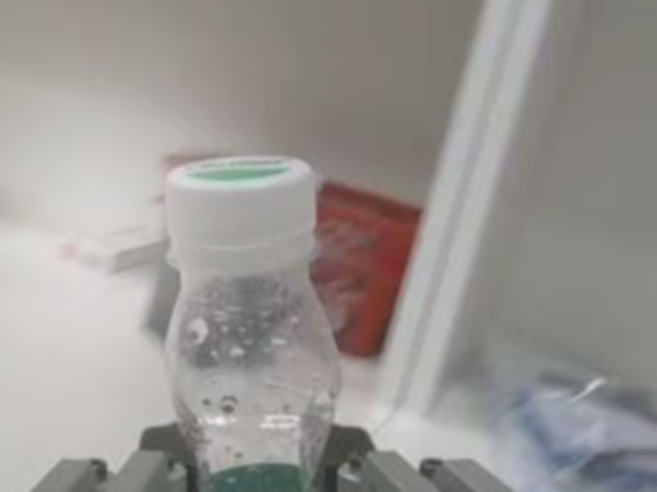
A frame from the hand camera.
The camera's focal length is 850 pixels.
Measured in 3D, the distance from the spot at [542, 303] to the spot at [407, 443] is 29 cm.
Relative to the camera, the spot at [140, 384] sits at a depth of 53 cm.
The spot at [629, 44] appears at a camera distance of 75 cm.
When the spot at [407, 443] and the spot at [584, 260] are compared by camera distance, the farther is the spot at [584, 260].
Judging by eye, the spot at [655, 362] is 77 cm from the camera.
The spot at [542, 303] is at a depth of 79 cm.
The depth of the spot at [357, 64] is 82 cm.
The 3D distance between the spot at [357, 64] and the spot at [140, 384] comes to 42 cm.
